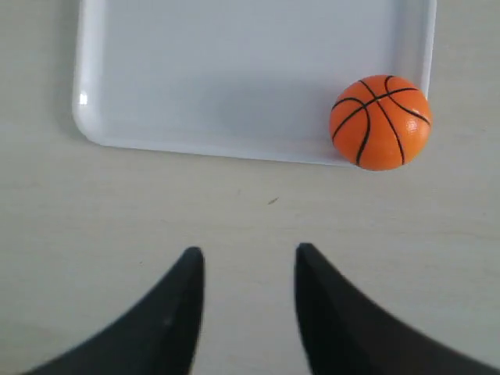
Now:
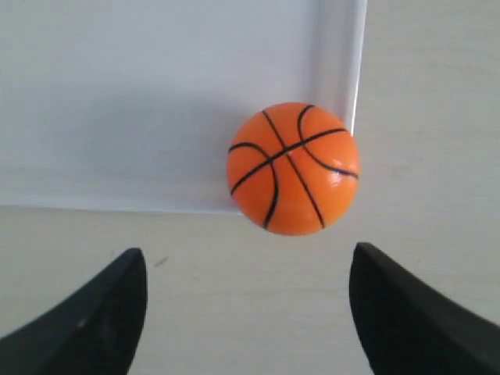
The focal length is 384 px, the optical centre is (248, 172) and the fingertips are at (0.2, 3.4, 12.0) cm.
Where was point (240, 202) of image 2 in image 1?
[339, 142]
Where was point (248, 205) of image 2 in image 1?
[345, 143]
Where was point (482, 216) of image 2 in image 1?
out of view
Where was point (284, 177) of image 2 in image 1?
[375, 117]
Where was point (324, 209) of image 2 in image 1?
[405, 146]
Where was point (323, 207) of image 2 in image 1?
[404, 144]
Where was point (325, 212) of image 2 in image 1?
[405, 149]
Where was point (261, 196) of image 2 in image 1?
[356, 135]
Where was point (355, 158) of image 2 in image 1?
[428, 112]
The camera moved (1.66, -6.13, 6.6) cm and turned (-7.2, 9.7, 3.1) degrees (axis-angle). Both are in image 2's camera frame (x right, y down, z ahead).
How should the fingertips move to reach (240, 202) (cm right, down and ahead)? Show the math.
In image 1: (339, 142)
Lens distortion: small
With the camera's turn undone = (339, 142) rotated by (7.2, -9.7, -3.1) degrees = (270, 91)
Disparity in y = 91 - 202 = -111 px
Pixels from centre = 91 - 172 = -81 px
Depth = (focal length · move down - pixels from centre · move ahead) / disparity = (384 · (-6.13) - (-81) · 6.6) / (-111) = (-2353.92 - (-534.6)) / (-111) = -1819.32 / (-111) = 16.4 cm
Right of the camera = (x - centre x) · depth / focal length = (240 - 248) · 16.4 / 384 = -0.3 cm
Down from the camera = (y - centre y) · depth / focal length = (202 - 172) · 16.4 / 384 = 1.3 cm
From the fingertips = (right, down, depth) - fingertips = (-0.3, 1.3, 16.4) - (0.2, 3.4, 12.0) = (-0.5, -2.1, 4.4) cm
Between the fingers? no
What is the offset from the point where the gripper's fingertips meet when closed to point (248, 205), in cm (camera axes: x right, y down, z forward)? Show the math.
In image 1: (345, 143)
Lens distortion: small
With the camera's turn undone = (345, 143) rotated by (7.2, -9.7, -3.1) degrees = (276, 92)
Disparity in y = 92 - 205 = -113 px
Pixels from centre = 92 - 172 = -80 px
Depth = (focal length · move down - pixels from centre · move ahead) / disparity = (384 · (-6.13) - (-80) · 6.6) / (-113) = (-2353.92 - (-528)) / (-113) = -1825.92 / (-113) = 16.2 cm
Right of the camera = (x - centre x) · depth / focal length = (248 - 248) · 16.2 / 384 = 0.0 cm
Down from the camera = (y - centre y) · depth / focal length = (205 - 172) · 16.2 / 384 = 1.4 cm
From the fingertips = (right, down, depth) - fingertips = (0.0, 1.4, 16.2) - (0.2, 3.4, 12.0) = (-0.2, -2.0, 4.2) cm
Between the fingers? no
